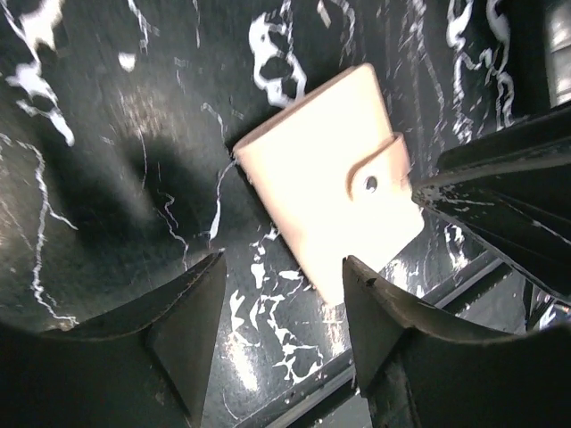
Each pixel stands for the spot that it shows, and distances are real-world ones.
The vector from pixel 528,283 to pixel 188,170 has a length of 36.7 centimeters.
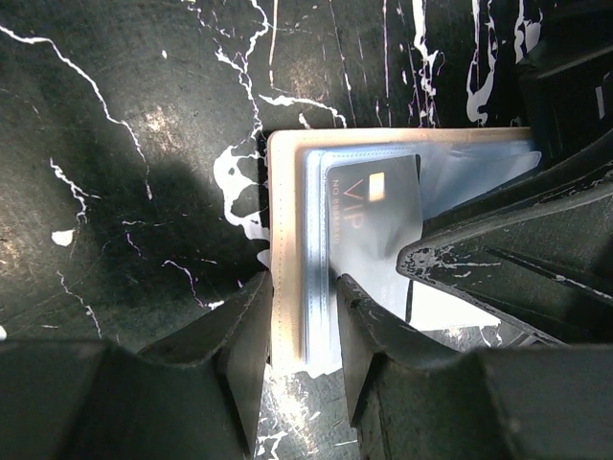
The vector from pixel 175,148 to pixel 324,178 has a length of 5.4 centimeters.
